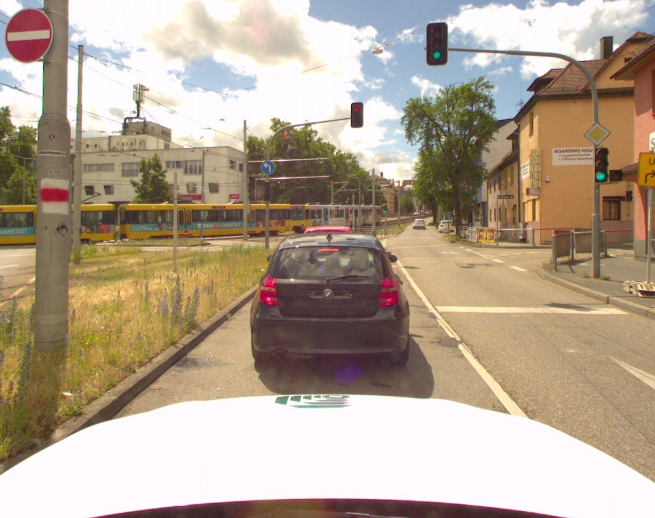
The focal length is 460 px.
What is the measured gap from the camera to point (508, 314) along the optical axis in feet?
25.3

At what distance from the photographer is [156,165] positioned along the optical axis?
60316 mm

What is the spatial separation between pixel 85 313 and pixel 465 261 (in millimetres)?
14398

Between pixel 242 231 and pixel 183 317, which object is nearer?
pixel 183 317

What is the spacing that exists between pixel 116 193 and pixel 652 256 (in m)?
73.0

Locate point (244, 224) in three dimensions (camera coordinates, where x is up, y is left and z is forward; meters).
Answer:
(3.58, 8.65, 46.17)

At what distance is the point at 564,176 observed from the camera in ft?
86.7

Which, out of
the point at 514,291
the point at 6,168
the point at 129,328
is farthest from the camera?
the point at 6,168

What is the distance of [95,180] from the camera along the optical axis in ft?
238

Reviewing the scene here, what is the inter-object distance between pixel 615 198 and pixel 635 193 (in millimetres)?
12292

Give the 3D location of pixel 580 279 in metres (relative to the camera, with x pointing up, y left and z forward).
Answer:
(-0.44, -5.93, 11.17)

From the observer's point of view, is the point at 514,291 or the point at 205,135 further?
the point at 205,135

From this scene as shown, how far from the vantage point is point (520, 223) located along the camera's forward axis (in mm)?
30788

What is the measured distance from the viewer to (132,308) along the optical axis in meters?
7.27

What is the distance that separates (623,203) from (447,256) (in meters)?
13.2

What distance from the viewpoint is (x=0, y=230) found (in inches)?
1351

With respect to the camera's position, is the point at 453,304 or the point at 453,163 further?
the point at 453,163

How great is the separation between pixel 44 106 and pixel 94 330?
2535mm

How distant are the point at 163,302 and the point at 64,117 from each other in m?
3.07

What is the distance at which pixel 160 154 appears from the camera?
6958 cm

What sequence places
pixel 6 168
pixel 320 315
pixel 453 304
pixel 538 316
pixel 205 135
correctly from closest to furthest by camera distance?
pixel 320 315 → pixel 538 316 → pixel 453 304 → pixel 205 135 → pixel 6 168

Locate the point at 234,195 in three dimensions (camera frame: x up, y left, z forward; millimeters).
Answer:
(9520, 14346, 68031)

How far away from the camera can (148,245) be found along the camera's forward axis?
31.4 m
